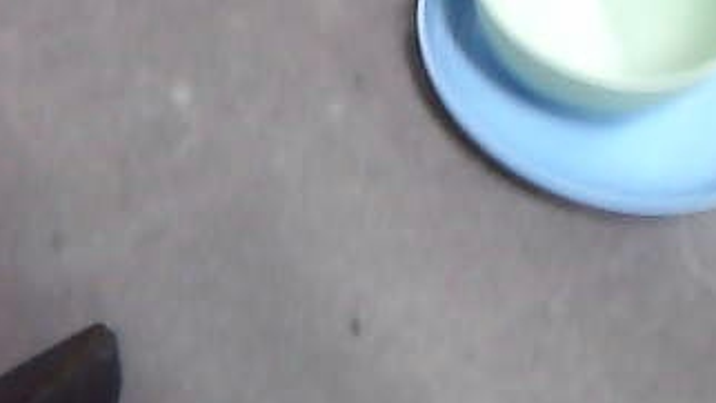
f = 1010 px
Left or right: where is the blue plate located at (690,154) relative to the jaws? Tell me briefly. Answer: Right for the blue plate located at (690,154).
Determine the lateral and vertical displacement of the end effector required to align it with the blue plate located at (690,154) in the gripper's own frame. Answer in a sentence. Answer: It's 91 mm right and 119 mm down in the gripper's frame.
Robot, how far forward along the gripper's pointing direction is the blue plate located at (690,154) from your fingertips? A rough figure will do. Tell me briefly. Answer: 338 mm more.
